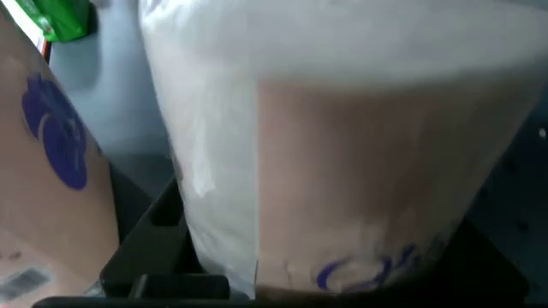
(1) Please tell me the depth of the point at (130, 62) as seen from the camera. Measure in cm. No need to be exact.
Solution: 41 cm.
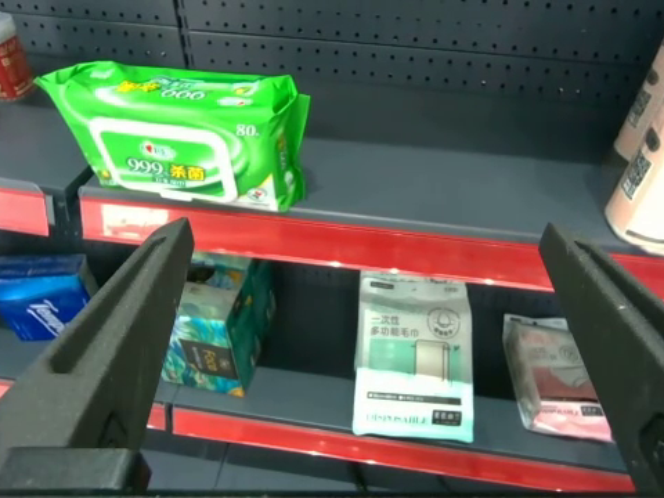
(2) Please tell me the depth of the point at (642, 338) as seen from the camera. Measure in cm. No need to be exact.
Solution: 9 cm.
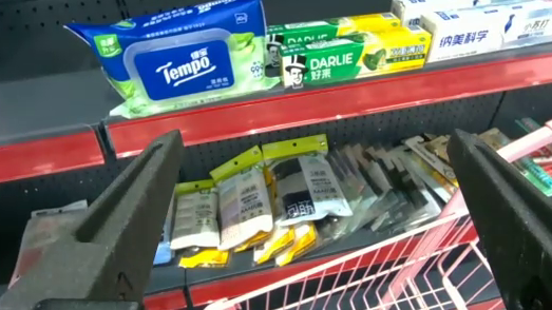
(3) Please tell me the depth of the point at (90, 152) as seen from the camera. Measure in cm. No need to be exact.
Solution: 41 cm.
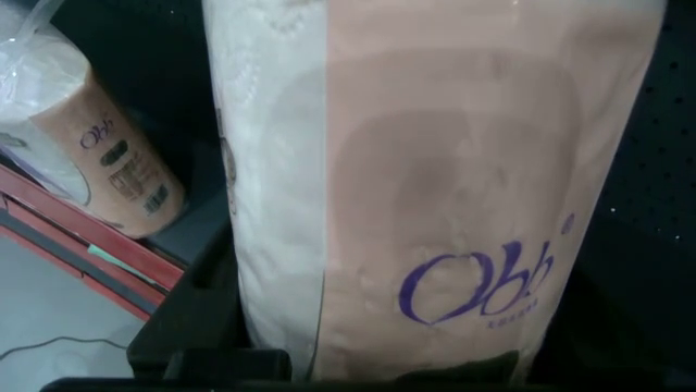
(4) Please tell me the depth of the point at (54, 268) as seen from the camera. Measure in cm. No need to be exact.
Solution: 118 cm.
